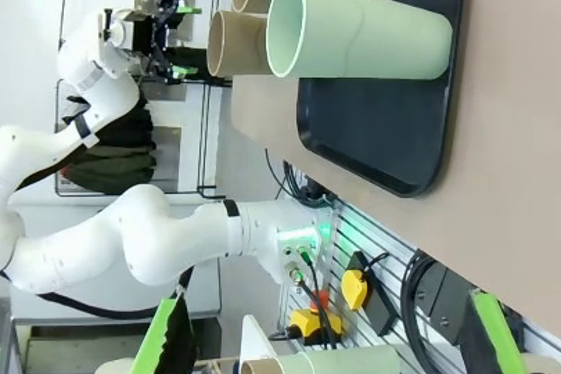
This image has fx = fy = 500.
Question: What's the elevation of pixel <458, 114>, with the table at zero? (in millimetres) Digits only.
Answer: 0

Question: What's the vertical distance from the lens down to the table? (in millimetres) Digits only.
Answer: 314

